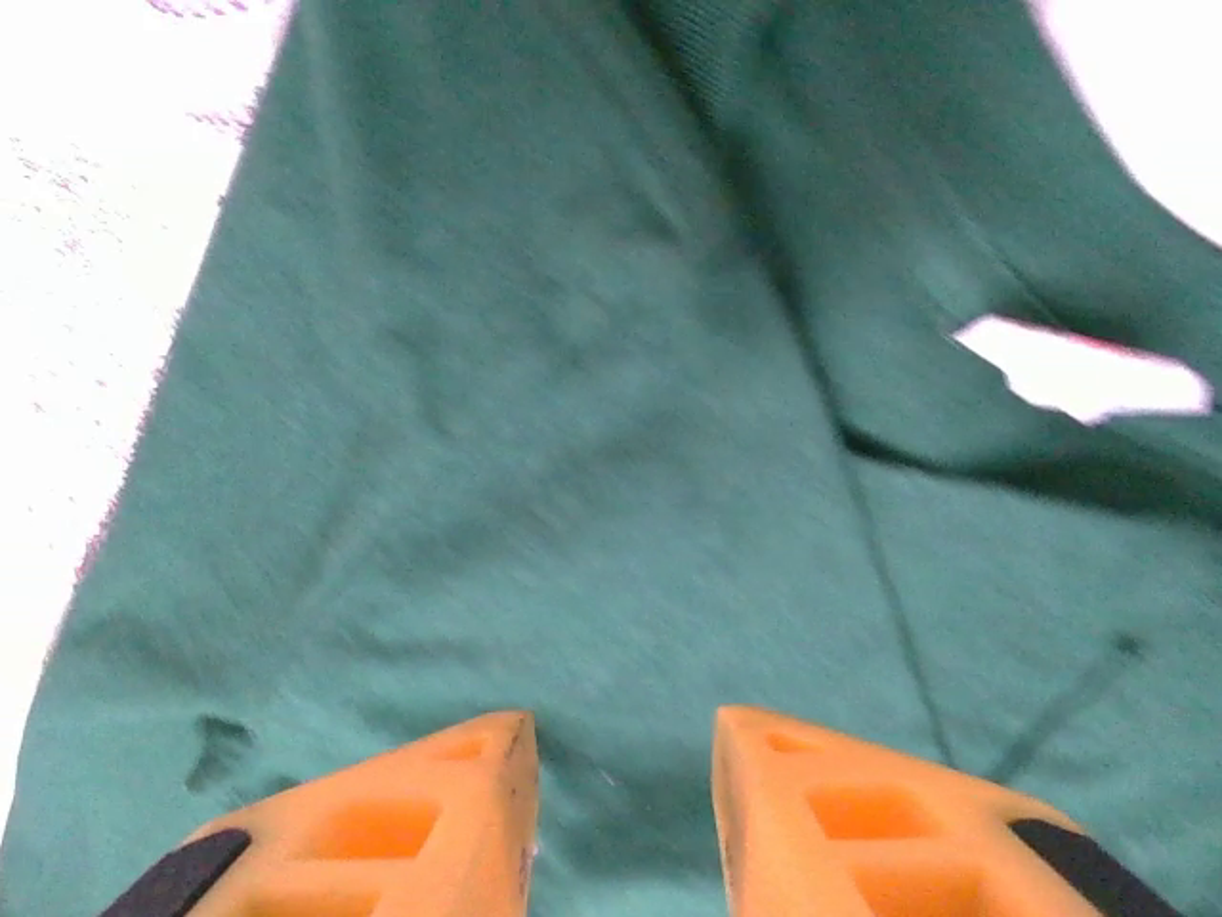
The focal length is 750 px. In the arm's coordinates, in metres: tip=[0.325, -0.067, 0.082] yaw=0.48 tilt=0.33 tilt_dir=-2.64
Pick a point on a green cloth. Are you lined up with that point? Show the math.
Green cloth: at (575, 383)
Spot straight below the gripper: (729, 491)
Offset right in the image ≈ -0.032 m
Offset up in the image ≈ 0.021 m
Image right, in the arm's axes = (cos(yaw), sin(yaw)) = (cos(0.48), sin(0.48)) = (0.887, 0.462)
Image up, in the arm's axes = (-sin(yaw), cos(yaw)) = (-0.462, 0.887)
Move = offset right × image right + offset up × image up = -0.032 × (0.887, 0.462) + 0.021 × (-0.462, 0.887) = (-0.038, 0.004) m
New position = tip + move = (0.325, -0.067) + (-0.038, 0.004) = (0.287, -0.063) m
Distance to move = √((-0.038)² + 0.004²) = 0.038 m
Lined up (within 0.02 m)? 0.038 ≥ 0.02, so no
